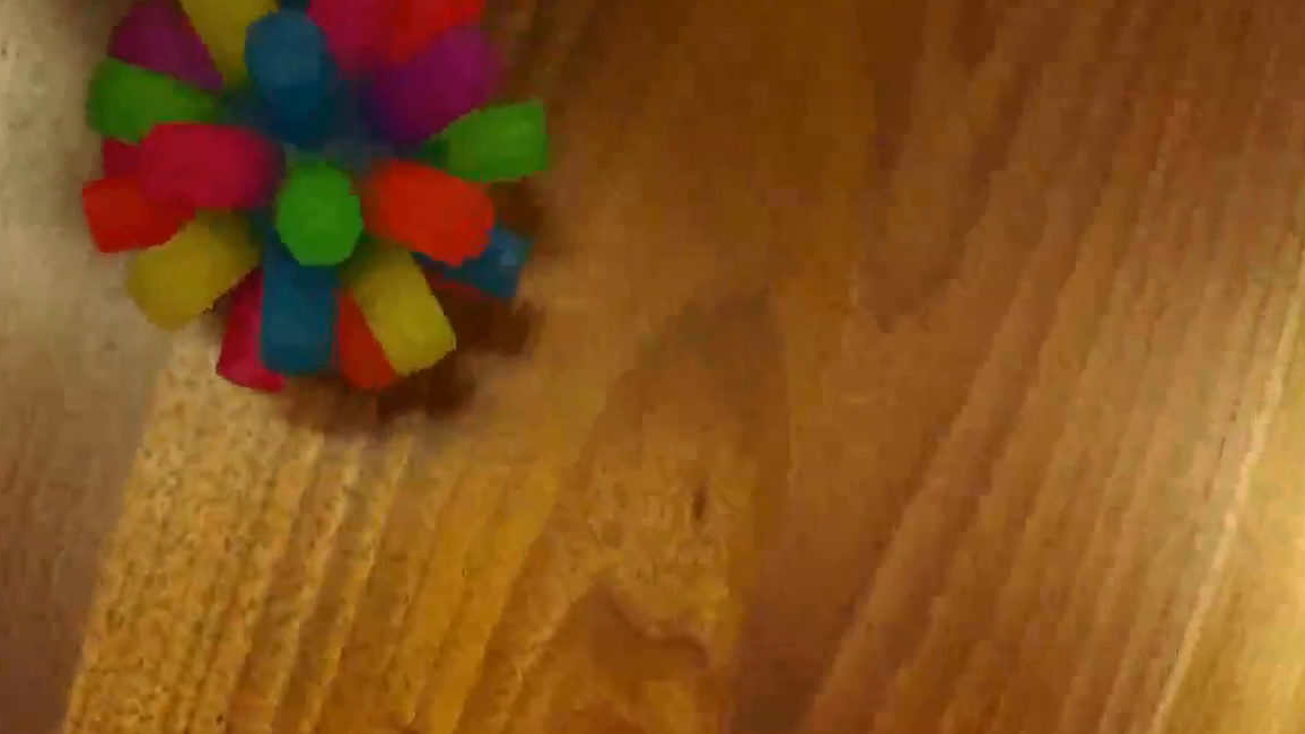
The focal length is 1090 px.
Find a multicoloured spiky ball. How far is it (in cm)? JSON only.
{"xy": [306, 147], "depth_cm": 15.7}
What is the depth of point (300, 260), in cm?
14.7
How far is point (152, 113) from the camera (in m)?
0.15
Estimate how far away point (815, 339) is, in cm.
21.9
